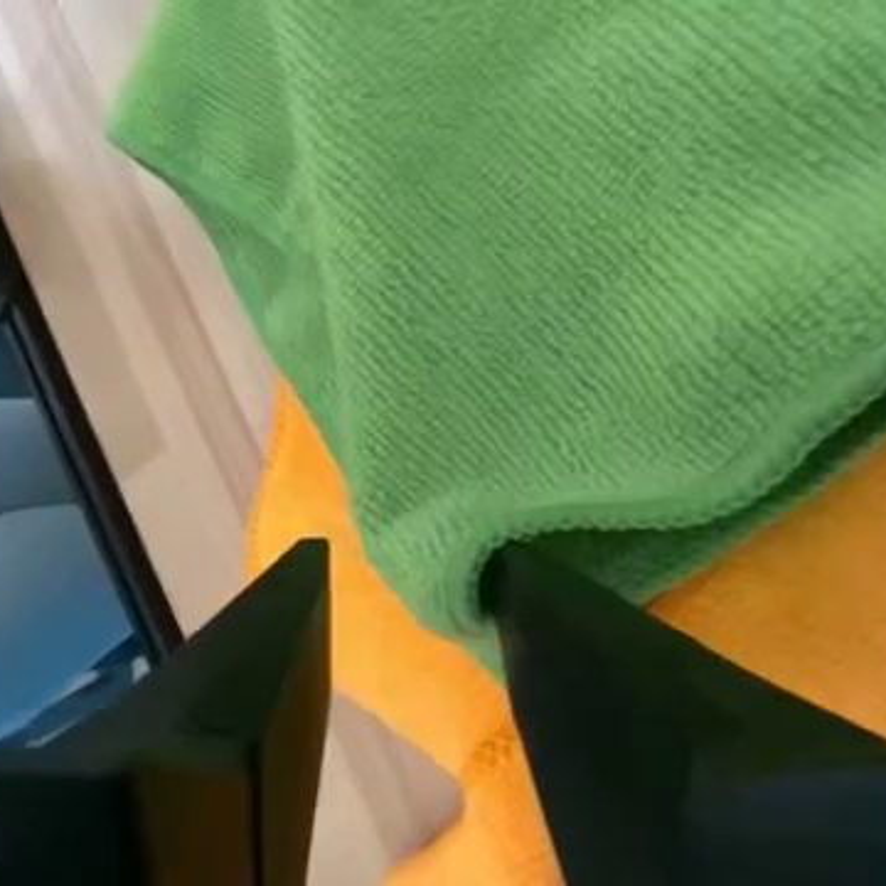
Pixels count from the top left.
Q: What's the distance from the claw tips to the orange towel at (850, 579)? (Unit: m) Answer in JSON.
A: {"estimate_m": 0.059}
